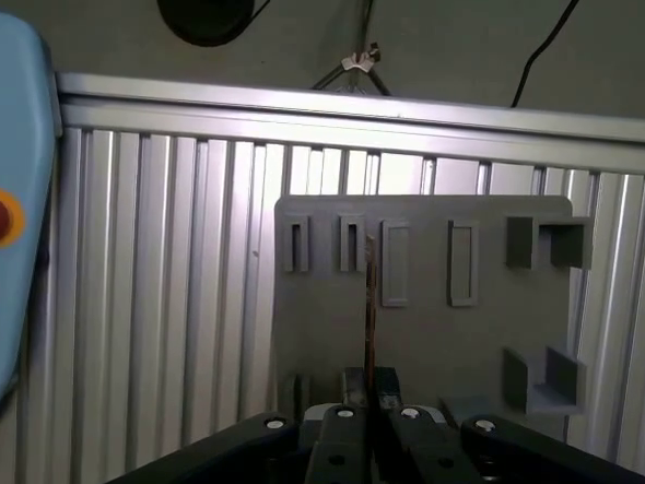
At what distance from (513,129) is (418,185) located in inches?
3.03

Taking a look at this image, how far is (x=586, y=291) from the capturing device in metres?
0.306

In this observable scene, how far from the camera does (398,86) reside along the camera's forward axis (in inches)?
43.27

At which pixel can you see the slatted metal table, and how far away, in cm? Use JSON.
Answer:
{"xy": [168, 311], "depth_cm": 30.7}

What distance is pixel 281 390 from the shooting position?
29.9 centimetres

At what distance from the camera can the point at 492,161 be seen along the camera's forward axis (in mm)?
301

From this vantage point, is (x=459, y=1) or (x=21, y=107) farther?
(x=459, y=1)

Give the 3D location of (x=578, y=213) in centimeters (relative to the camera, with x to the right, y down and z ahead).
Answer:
(18.2, -2.0, 30.1)

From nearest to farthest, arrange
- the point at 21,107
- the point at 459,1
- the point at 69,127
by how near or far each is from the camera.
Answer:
the point at 21,107
the point at 69,127
the point at 459,1

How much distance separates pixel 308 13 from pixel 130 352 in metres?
1.021

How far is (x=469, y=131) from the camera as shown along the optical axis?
11.78 inches

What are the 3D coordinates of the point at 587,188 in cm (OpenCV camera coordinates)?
(18.9, -3.8, 30.2)

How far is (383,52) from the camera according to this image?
1094 millimetres

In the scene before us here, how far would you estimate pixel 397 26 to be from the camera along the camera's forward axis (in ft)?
3.579

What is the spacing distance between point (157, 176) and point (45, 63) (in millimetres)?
94

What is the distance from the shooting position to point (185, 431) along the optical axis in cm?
31.2

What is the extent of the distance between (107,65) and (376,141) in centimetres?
107.7

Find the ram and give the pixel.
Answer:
(370,299)

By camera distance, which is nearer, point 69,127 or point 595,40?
point 69,127
